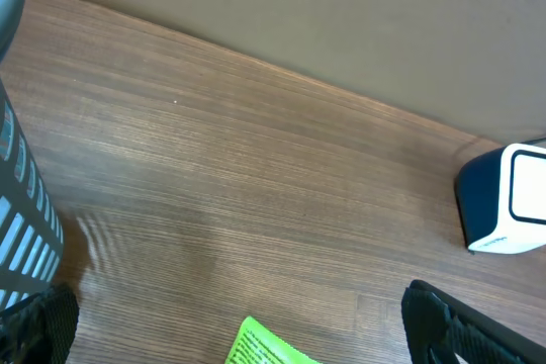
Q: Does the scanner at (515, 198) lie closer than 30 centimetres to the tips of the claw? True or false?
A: False
